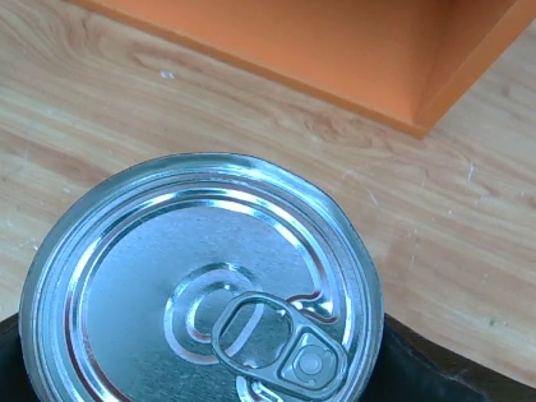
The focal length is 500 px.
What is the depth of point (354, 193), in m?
0.32
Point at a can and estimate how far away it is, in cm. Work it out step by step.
Pixel: (201, 322)
Opposite edges: (42, 243), (357, 400)
Size in pixels = sqrt((357 - 42)^2 + (400 - 243)^2) = 352 px
Physical size ≈ 7.9 cm
Depth = focal length * physical size / size in pixels = 500 * 7.9 / 352 = 11.2 cm
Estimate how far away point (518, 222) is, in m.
0.32
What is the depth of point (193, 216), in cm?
12.3
